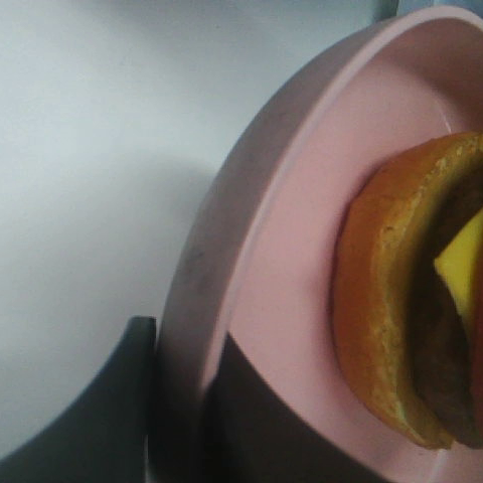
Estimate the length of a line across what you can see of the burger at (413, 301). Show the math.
Actual span: about 8.9 cm
Edges: (413, 148), (413, 441)
Span in the image = 441 - 148 = 293 px
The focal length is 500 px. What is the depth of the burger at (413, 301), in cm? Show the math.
Depth = focal length * actual span / span in the image = 500 * 8.9 / 293 = 15.2 cm
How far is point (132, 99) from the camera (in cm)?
26.0
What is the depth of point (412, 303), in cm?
15.0
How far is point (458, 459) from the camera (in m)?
0.19
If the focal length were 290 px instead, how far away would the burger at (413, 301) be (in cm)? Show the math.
Depth = focal length * actual span / span in the image = 290 * 8.9 / 293 = 8.8 cm
